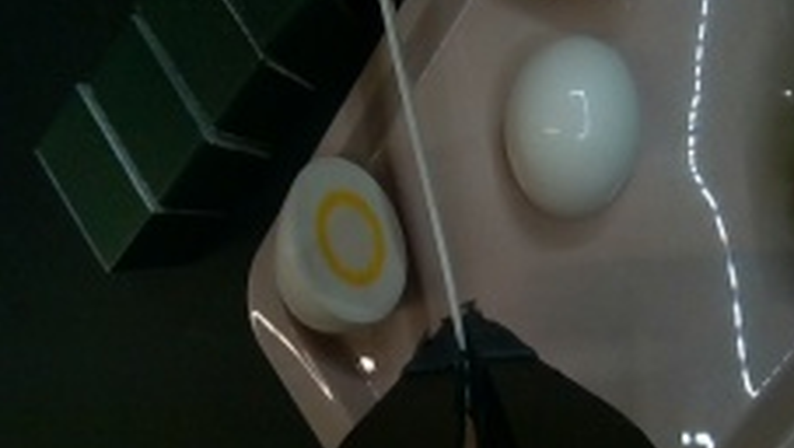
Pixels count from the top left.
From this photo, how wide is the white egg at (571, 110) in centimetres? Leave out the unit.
3.8
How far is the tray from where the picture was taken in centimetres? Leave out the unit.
17.0
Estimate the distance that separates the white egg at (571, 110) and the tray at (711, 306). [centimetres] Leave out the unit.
6.6
